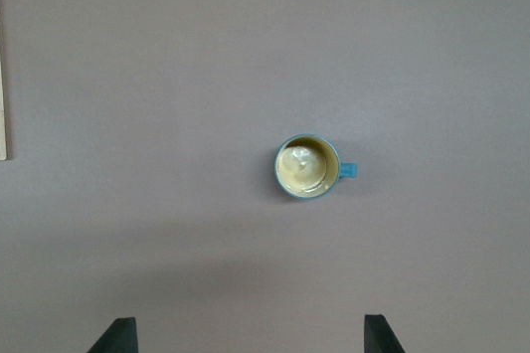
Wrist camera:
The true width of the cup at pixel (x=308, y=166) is 9.2 centimeters.
